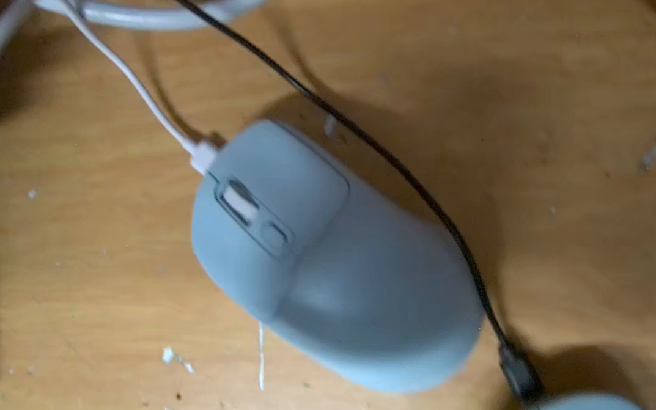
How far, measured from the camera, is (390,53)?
0.499ft

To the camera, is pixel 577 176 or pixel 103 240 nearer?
pixel 577 176

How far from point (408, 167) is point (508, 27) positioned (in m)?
0.056

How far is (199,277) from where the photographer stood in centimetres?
16.8

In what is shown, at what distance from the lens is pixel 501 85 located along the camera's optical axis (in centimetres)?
14.5

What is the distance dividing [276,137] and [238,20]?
0.056m

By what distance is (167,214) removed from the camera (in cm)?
17.1

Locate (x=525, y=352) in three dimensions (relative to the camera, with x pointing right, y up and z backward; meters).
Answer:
(0.069, -0.048, -0.141)

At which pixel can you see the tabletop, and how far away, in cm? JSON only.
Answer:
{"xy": [622, 209], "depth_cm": 13.7}

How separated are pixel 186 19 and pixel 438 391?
0.156m

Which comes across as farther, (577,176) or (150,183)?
(150,183)

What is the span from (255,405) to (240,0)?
14.9cm

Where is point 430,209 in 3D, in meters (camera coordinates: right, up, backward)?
(0.037, -0.002, -0.150)

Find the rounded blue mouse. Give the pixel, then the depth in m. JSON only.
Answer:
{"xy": [331, 261], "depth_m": 0.122}

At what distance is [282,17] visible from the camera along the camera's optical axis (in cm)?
16.0

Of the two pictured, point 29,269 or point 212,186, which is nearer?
point 212,186

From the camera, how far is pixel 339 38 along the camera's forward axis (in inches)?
6.13

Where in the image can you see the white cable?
(142, 91)

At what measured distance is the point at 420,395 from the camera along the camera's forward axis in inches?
5.93

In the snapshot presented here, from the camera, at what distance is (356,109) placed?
0.507 feet
